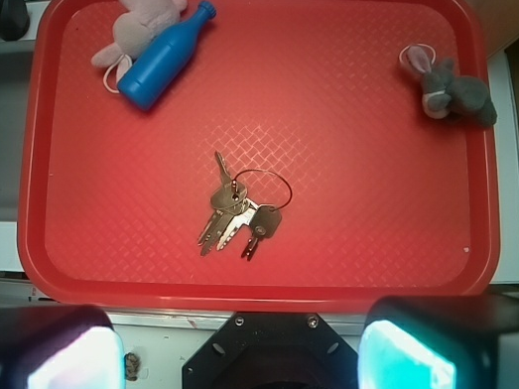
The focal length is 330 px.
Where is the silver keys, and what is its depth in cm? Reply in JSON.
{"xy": [240, 215], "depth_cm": 29.2}
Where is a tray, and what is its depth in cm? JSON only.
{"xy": [77, 263], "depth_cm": 29.5}
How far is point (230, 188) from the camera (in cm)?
29.3
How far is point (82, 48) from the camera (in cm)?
31.6
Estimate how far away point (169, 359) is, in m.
0.293
